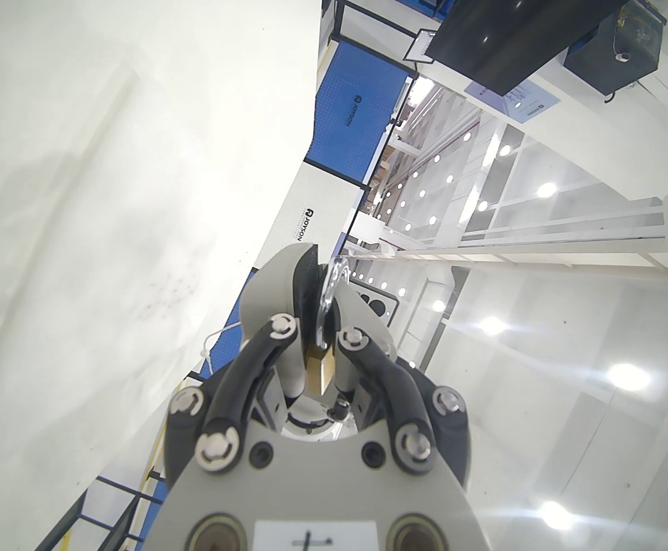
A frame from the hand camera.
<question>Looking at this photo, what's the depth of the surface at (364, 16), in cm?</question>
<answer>270.9</answer>
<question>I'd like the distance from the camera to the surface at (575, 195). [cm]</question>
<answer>529.7</answer>
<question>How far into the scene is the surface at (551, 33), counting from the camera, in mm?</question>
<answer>1626</answer>
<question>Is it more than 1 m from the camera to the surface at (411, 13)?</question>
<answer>Yep</answer>
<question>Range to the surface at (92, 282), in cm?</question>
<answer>13.8</answer>
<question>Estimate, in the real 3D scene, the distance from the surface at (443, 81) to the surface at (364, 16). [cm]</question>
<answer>118.6</answer>
